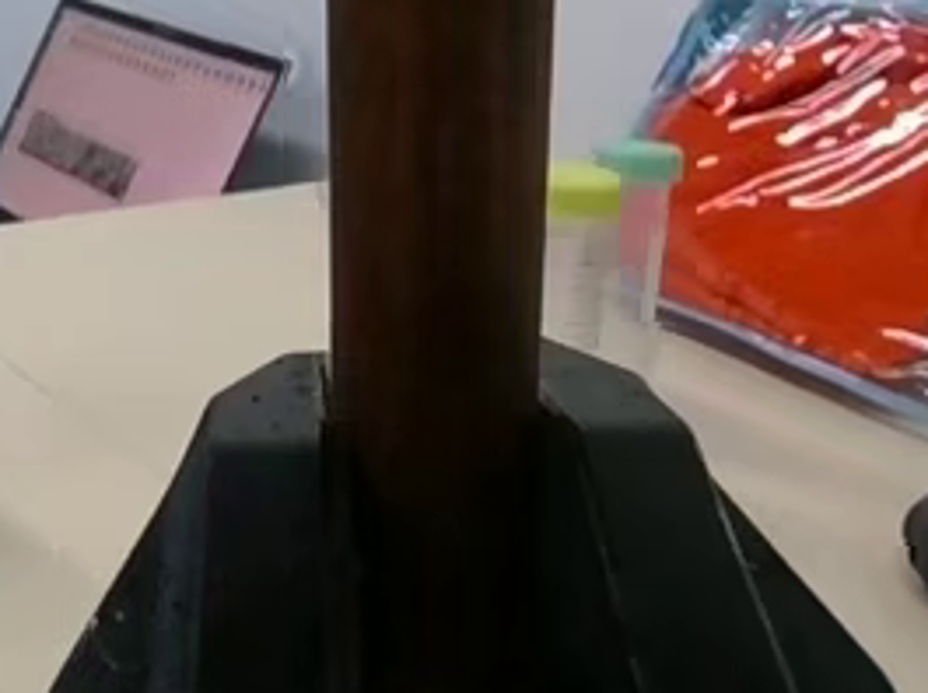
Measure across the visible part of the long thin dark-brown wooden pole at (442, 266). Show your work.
Actual span: about 1.2 cm
Endpoints: (330, 266), (541, 266)
Apparent span = 541 - 330 = 211 px
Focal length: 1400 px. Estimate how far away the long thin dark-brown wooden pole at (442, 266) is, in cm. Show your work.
Depth = focal length * actual span / apparent span = 1400 * 1.2 / 211 = 8.0 cm
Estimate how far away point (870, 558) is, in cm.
46.1
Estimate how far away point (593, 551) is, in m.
0.070
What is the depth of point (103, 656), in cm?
6.7
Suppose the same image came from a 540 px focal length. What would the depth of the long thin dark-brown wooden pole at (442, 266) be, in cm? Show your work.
Depth = focal length * actual span / apparent span = 540 * 1.2 / 211 = 3.1 cm
